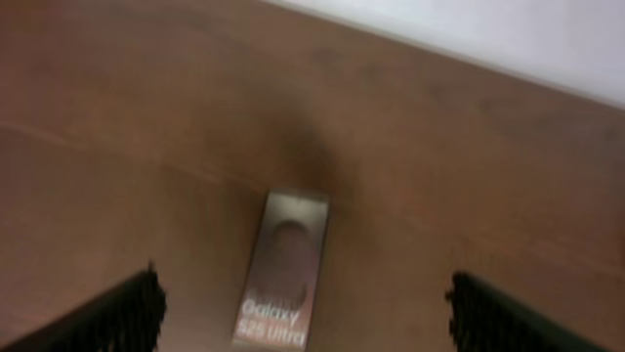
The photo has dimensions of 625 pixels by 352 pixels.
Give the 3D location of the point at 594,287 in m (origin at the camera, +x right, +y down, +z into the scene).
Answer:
(0.372, 0.148, 0.418)

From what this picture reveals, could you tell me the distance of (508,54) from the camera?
555 mm

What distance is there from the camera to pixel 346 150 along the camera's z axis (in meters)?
0.436

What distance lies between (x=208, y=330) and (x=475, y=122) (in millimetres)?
473

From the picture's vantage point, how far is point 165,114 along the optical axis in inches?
16.01

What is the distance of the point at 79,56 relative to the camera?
420 millimetres

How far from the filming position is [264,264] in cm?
34.6

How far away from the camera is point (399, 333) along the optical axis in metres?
0.348

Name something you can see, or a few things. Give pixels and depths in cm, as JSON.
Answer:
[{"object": "phone", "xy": [284, 269], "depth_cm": 34.9}]

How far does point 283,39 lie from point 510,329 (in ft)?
1.671

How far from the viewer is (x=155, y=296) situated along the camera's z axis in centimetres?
9.0

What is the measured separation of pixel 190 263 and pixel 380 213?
231 millimetres

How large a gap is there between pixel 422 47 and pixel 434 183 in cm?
26.4

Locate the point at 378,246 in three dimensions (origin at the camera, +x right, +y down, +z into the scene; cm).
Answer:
(7.7, 8.5, 38.6)

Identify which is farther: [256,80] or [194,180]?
[256,80]

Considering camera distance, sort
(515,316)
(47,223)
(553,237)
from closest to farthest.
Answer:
(515,316) < (47,223) < (553,237)

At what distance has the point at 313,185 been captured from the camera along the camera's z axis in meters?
0.404

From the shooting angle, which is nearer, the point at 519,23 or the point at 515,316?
the point at 515,316
